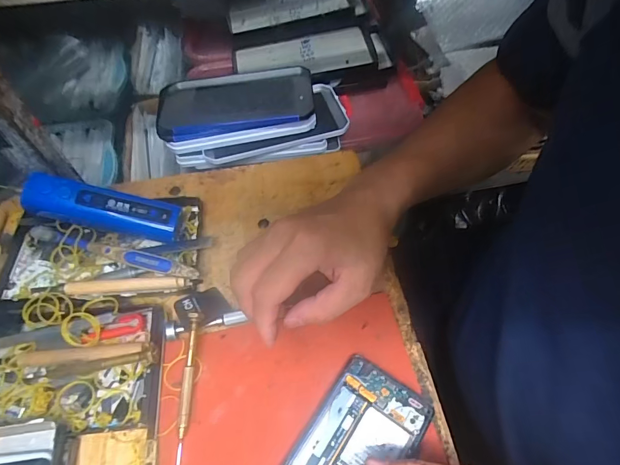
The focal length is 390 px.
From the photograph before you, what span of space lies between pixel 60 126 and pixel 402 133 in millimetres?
515

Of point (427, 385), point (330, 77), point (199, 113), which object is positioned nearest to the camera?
point (427, 385)

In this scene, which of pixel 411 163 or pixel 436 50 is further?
pixel 436 50

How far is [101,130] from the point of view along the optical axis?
60.3 centimetres

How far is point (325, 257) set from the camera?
268mm

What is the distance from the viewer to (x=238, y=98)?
447 millimetres

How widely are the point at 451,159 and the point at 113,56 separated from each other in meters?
0.618

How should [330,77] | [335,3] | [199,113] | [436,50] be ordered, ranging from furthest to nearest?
[436,50]
[335,3]
[330,77]
[199,113]

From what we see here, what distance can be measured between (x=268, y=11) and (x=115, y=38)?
0.304 m

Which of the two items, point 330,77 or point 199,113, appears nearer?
point 199,113

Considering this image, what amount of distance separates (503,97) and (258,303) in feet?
0.999

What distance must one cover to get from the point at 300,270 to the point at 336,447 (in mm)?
133

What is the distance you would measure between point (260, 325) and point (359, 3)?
0.543 m

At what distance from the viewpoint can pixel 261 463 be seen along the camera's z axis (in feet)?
0.940

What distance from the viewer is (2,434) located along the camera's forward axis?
10.95 inches

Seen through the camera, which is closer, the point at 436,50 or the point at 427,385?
the point at 427,385

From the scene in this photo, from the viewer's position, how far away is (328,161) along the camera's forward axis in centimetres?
44.3

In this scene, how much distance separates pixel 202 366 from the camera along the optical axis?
323 mm

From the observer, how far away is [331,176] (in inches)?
16.92

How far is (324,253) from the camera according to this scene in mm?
268

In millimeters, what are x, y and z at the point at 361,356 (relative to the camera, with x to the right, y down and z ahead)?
(42, 102, 321)

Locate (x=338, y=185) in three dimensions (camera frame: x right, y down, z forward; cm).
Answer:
(3.0, -5.1, 42.3)

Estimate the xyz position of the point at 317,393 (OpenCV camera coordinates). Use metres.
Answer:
(0.006, 0.130, 0.314)
